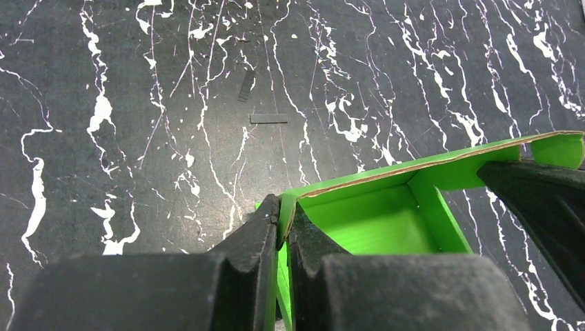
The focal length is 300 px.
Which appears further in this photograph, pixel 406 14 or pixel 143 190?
pixel 406 14

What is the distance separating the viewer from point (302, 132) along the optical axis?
241 millimetres

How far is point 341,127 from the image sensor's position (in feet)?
0.825

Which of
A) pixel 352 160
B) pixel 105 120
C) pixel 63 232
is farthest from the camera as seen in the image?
pixel 352 160

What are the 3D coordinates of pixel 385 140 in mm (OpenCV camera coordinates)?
(85, -24, 259)

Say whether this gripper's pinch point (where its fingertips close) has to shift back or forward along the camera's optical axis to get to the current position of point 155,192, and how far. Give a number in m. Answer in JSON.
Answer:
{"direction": "forward", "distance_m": 0.049}

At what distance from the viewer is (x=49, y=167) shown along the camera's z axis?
0.187 meters

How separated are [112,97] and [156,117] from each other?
0.107 ft

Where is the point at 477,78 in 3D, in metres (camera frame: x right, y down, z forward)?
(0.202, -0.096, 0.314)

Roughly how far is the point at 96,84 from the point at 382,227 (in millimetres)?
230

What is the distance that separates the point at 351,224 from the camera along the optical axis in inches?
8.54

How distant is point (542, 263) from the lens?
0.264 metres

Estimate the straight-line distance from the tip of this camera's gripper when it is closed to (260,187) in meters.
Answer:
0.071

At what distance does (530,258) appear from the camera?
0.262 metres

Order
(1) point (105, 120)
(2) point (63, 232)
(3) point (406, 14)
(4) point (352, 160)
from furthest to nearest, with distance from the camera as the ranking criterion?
(3) point (406, 14) → (4) point (352, 160) → (1) point (105, 120) → (2) point (63, 232)

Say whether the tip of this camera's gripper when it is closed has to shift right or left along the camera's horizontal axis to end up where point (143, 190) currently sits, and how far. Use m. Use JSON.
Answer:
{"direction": "left", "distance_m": 0.093}

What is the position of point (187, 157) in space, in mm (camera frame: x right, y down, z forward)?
(-70, -8, 211)

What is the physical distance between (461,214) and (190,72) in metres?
0.256

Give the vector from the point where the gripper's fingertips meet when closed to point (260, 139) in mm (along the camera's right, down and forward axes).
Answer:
(-18, -40, 80)

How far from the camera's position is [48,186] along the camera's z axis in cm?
18.3

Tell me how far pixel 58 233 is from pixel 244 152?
0.414 feet

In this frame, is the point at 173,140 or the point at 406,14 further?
the point at 406,14

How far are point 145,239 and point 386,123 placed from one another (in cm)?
21.2

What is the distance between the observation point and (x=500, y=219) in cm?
26.6

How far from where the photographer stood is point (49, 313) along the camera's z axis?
0.097 feet

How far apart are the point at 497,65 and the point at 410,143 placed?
169 millimetres

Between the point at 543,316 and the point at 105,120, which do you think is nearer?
the point at 105,120
